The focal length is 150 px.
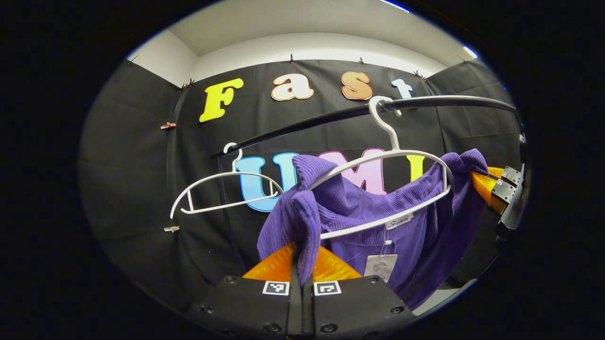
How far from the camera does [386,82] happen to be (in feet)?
2.597

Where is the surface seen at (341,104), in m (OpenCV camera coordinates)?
(0.228, -0.453, 0.775)

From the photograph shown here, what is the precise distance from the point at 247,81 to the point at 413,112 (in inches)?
45.12

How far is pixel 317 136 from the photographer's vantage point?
75.3cm

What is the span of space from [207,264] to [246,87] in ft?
4.485

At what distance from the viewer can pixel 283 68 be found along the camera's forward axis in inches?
31.25

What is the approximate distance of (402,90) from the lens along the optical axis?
30.61 inches

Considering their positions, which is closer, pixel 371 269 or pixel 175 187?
pixel 371 269

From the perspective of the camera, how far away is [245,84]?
0.766 m

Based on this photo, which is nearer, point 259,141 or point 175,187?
point 259,141

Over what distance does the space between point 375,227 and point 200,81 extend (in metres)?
1.380

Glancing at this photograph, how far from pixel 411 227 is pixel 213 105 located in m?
1.099

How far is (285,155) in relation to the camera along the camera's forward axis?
0.732 metres

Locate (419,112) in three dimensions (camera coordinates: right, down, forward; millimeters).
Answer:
(828, -487, 757)

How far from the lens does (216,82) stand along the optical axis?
2.494 feet

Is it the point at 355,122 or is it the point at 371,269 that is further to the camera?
the point at 355,122

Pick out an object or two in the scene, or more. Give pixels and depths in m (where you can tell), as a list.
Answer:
- black rail (425,102)
- white hanger (394,151)
- paper tag (380,267): 0.185 m
- purple ribbed garment (359,212): 0.186 m

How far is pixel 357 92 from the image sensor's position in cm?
78.2
